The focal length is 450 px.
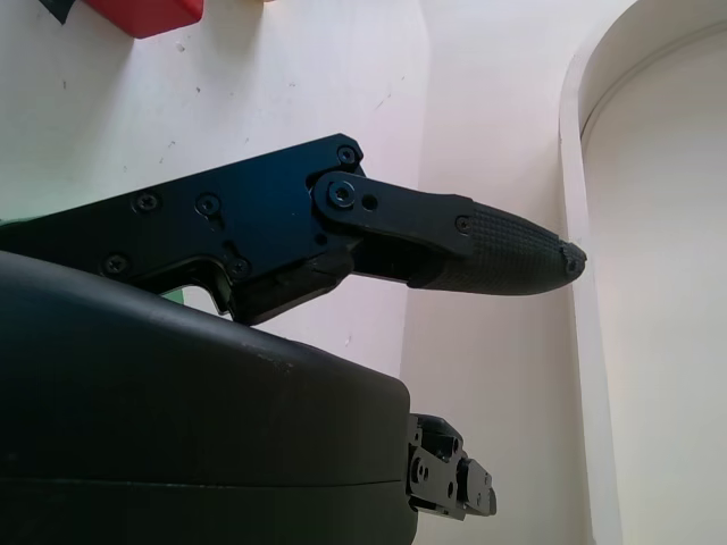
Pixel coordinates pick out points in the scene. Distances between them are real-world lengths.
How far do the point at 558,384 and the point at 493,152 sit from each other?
530 millimetres

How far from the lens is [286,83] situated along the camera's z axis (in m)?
0.402

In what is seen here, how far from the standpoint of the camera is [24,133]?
191 millimetres

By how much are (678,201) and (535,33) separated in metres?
0.547

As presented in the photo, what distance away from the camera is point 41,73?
199 millimetres

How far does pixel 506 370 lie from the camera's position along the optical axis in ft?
2.517

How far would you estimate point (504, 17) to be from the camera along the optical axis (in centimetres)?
109.5

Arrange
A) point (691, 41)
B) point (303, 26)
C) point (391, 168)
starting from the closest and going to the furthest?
point (303, 26)
point (391, 168)
point (691, 41)

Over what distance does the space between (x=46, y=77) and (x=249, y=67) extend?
173mm

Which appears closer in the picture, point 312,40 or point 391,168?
point 312,40

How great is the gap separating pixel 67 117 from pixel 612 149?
97.5cm

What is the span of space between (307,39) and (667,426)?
74.4 centimetres

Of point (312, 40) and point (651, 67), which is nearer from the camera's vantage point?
point (312, 40)

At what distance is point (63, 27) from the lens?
8.24 inches

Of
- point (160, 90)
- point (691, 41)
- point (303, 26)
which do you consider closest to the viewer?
point (160, 90)

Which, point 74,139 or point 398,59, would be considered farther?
point 398,59

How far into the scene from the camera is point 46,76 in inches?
7.92

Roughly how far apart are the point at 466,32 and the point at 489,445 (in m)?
0.954

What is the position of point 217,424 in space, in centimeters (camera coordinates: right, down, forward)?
(-2.1, 2.1, 6.1)

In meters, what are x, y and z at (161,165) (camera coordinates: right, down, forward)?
(-0.125, -0.064, 0.263)

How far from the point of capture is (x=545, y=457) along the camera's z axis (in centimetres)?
70.6

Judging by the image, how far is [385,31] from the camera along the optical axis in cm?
67.0

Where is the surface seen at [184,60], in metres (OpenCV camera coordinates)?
(-0.120, -0.136, 0.283)
